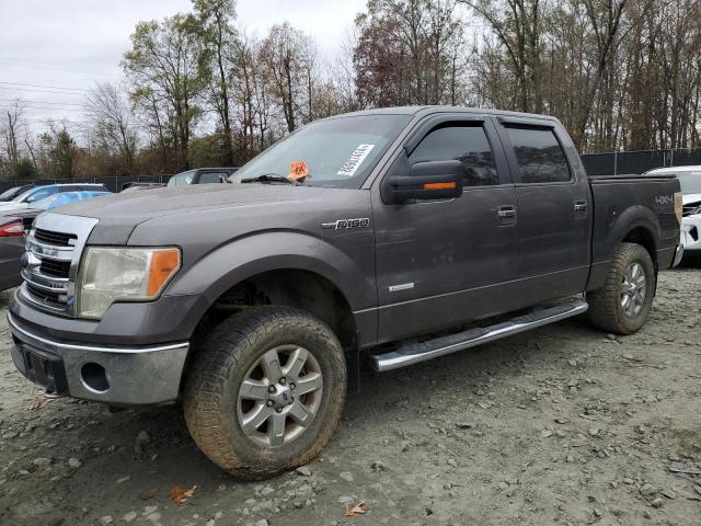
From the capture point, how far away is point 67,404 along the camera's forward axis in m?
3.88

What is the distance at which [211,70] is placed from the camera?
4347 centimetres

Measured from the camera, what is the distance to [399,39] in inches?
1088

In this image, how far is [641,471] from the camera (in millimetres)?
2861

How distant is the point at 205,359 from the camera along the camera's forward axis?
2.62 meters

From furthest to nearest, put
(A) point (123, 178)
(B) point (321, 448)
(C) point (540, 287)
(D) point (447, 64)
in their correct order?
(A) point (123, 178) → (D) point (447, 64) → (C) point (540, 287) → (B) point (321, 448)

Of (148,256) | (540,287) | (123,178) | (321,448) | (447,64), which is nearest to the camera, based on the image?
(148,256)

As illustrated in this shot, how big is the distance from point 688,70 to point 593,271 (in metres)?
29.2

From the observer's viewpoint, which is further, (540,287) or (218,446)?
(540,287)

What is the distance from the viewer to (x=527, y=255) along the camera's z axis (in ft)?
13.2

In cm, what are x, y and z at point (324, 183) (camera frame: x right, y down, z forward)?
(-15, -46, 330)

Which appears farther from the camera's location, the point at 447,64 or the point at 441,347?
the point at 447,64

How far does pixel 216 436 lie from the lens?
259 cm

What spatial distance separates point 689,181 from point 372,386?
7621 millimetres

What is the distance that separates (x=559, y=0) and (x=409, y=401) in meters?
29.6

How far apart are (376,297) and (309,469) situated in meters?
0.97

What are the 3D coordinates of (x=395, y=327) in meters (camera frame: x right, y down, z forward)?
(0.27, 0.37, 3.30)

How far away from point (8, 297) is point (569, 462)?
7.54 m

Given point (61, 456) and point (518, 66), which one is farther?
point (518, 66)

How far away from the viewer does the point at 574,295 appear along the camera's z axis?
15.8 ft

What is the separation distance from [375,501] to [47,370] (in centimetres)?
162

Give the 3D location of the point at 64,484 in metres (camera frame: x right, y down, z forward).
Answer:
(-1.46, 1.13, 2.89)

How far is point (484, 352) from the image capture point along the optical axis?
4.81 meters
